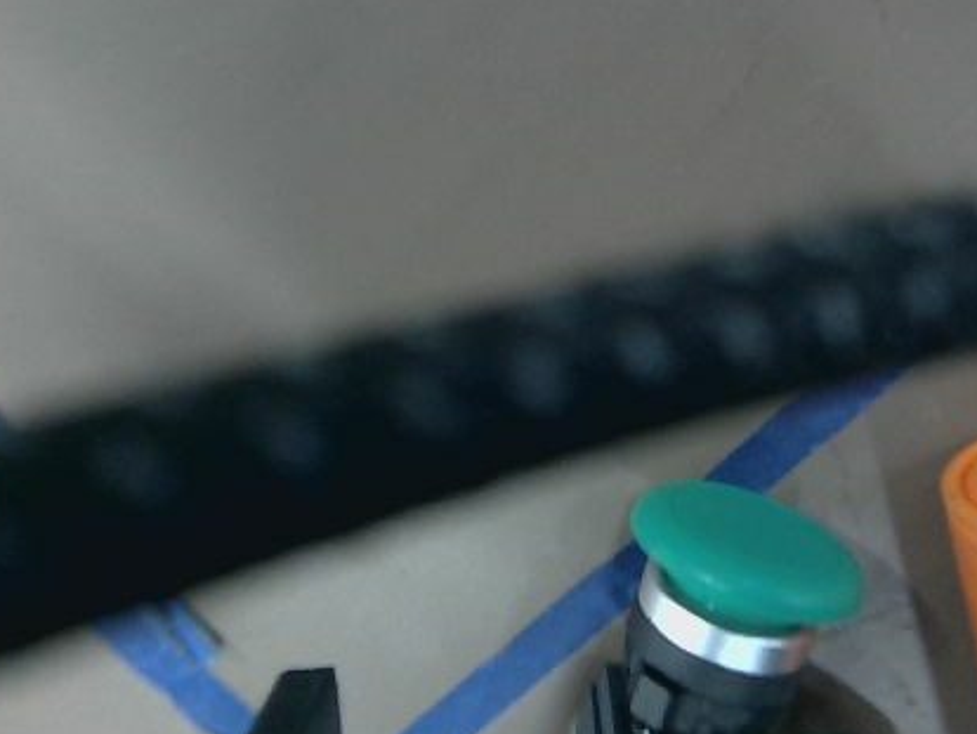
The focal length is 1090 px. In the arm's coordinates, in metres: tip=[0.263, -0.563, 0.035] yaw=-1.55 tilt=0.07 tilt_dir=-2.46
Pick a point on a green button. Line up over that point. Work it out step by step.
Green button: at (749, 562)
Going straight down, the gripper lands at: (656, 645)
Error right in the image ≈ 0.014 m
Error up in the image ≈ 0.014 m
Image right, in the arm's axes = (cos(yaw), sin(yaw)) = (cos(-1.55), sin(-1.55)) = (0.021, -1.000)
Image up, in the arm's axes = (-sin(yaw), cos(yaw)) = (1.000, 0.021)
Move = error right × image right + error up × image up = 0.014 × (0.021, -1.000) + 0.014 × (1.000, 0.021) = (0.014, -0.014) m
New position = tip + move = (0.263, -0.563) + (0.014, -0.014) = (0.277, -0.577) m
Length of the move = √(0.014² + (-0.014)²) = 0.01980 m
Lined up already (within 0.02 m)? 0.01980 < 0.02, so yes
